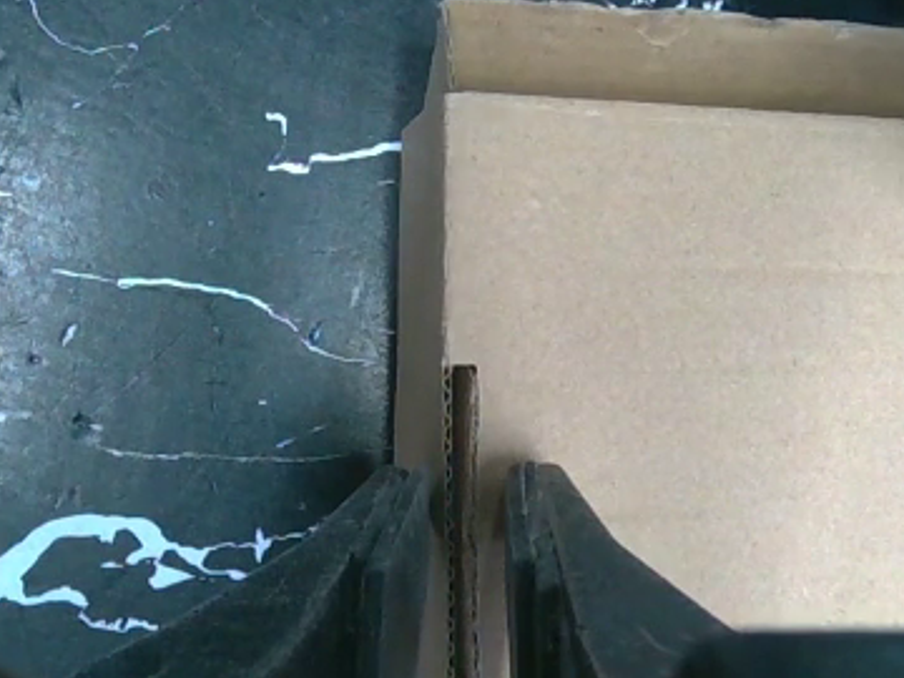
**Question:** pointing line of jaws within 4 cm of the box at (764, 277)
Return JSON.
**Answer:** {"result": false}

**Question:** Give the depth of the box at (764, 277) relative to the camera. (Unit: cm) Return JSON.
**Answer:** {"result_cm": 15.8}

